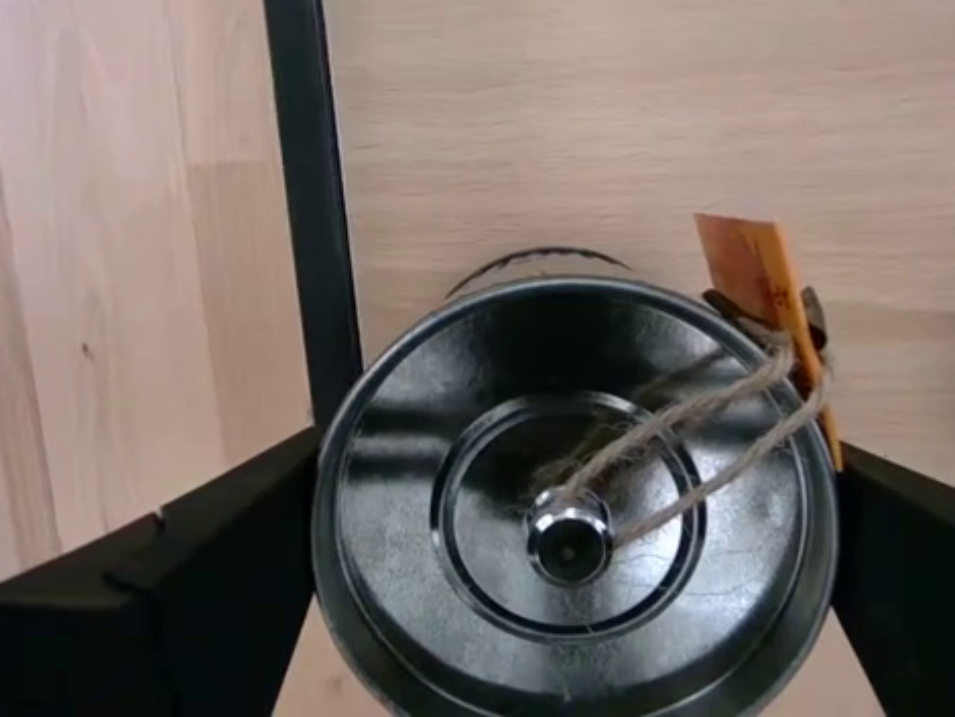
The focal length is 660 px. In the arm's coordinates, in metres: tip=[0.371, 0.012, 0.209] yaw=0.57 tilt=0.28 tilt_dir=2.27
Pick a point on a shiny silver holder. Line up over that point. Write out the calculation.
Shiny silver holder: pixel (569, 525)
Spot straight below the gripper: (572, 463)
Gap right in the picture ~ -0.002 m
Gap up in the picture ~ -0.001 m
Picture right, in the arm's axes = (cos(yaw), sin(yaw)) = (cos(0.57), sin(0.57)) = (0.842, 0.540)
Picture up, in the arm's axes = (-sin(yaw), cos(yaw)) = (-0.540, 0.842)
Move = gap right * picture right + gap up * picture up = -0.002 * (0.842, 0.540) + (-0.001) * (-0.540, 0.842) = (-0.001, -0.002) m
New position = tip + move = (0.371, 0.012) + (-0.001, -0.002) = (0.370, 0.010) m
Length of the move = sqrt((-0.001)**2 + (-0.002)**2) = 0.002 m
Already lined up (within 0.02 m)? 0.002 < 0.02, so yes
